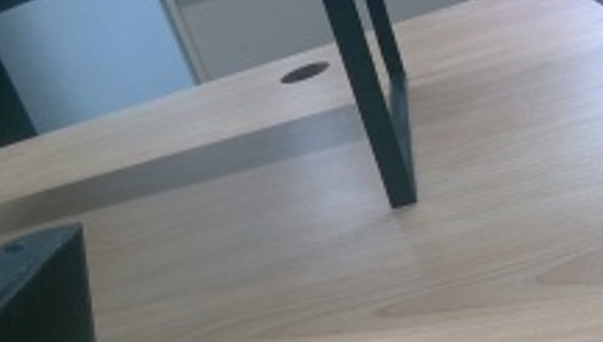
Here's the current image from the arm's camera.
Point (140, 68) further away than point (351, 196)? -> yes
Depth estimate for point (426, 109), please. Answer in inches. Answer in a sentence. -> Looking through the camera, point (426, 109) is about 14.9 inches away.
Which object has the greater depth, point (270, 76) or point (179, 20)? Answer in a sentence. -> Comparing point (179, 20) and point (270, 76), the more distant object is point (179, 20).
